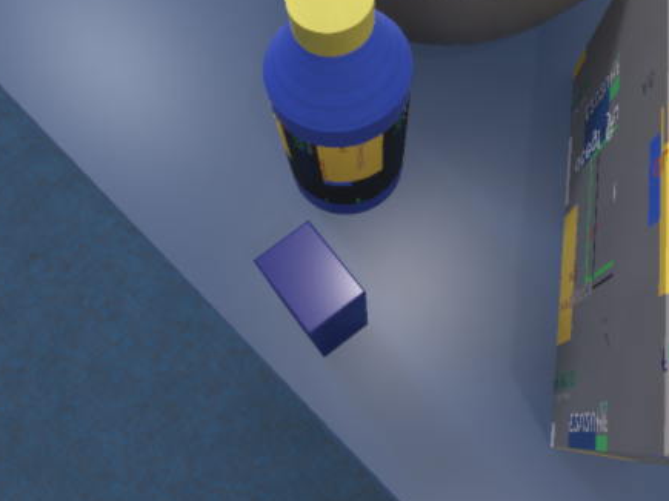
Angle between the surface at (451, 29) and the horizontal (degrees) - 77°
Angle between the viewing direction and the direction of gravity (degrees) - 17°
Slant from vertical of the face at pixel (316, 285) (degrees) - 90°
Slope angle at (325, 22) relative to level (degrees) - 0°
